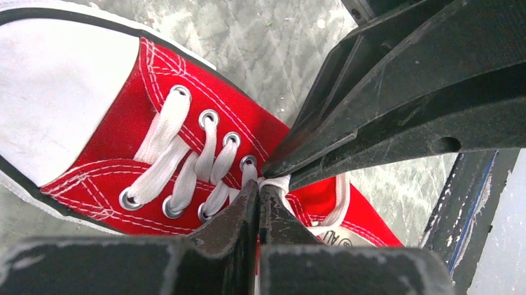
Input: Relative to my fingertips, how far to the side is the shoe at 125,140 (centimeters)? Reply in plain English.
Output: Taken left-right from the claw, the shoe at 125,140 is located 5.1 centimeters to the left.
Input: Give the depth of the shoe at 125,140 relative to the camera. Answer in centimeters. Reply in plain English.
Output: The distance between the camera and the shoe at 125,140 comes out to 11.5 centimeters.
